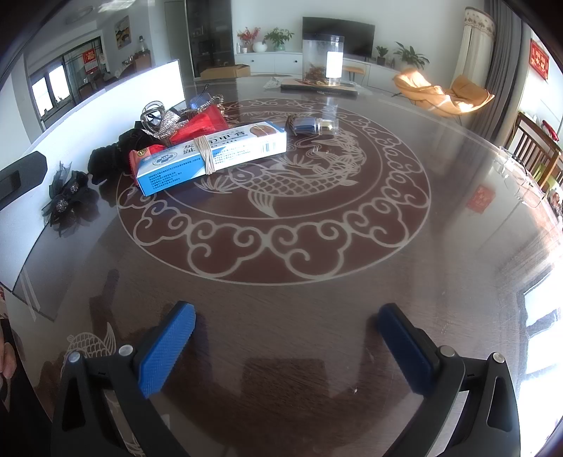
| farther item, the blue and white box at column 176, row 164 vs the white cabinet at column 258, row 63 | The white cabinet |
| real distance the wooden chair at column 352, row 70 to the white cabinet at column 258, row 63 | 1.254 m |
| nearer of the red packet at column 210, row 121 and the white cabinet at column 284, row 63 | The red packet |
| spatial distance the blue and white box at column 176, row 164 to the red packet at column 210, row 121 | 0.084 m |
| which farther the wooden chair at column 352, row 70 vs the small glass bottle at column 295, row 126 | The wooden chair |
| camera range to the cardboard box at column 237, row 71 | 2.048 m |
